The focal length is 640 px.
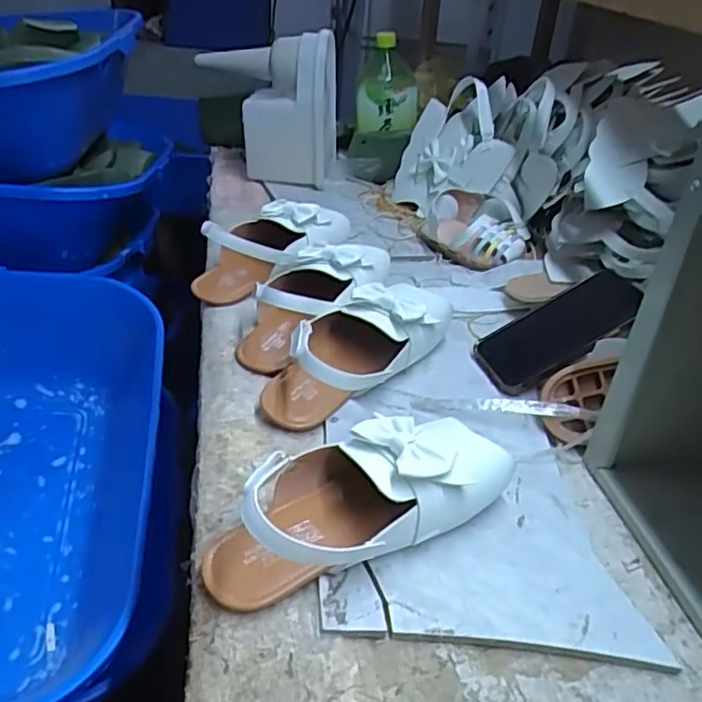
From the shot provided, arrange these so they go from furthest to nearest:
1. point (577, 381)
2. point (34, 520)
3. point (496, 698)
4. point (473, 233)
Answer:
point (34, 520) → point (473, 233) → point (577, 381) → point (496, 698)

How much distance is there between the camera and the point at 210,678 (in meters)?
0.34

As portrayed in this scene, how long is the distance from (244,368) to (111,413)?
466mm

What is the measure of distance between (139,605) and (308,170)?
58.6 cm

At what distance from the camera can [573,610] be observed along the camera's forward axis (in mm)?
387

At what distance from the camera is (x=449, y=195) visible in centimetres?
78.9

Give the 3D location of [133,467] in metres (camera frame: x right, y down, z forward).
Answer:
(-0.293, 0.158, 0.866)

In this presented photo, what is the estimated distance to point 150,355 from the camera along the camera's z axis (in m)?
0.94

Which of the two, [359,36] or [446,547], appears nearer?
[446,547]

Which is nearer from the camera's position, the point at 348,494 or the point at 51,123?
the point at 348,494

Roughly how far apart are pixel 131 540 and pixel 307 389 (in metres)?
0.41

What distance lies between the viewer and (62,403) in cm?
93.3

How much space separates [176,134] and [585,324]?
94.3cm

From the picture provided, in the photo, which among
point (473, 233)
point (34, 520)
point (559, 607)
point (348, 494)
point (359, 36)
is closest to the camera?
point (559, 607)

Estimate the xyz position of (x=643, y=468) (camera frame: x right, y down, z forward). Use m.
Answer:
(0.220, 0.088, 0.482)

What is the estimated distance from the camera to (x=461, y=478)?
40.2 cm

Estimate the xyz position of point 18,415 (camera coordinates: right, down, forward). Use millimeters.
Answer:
(-475, 92, 916)

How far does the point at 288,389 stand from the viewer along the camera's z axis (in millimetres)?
530

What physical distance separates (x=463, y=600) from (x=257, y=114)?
0.69 metres

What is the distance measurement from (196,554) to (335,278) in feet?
0.95

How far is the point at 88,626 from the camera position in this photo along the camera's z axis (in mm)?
720

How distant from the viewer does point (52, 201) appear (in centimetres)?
85.5

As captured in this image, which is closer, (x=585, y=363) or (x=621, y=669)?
(x=621, y=669)
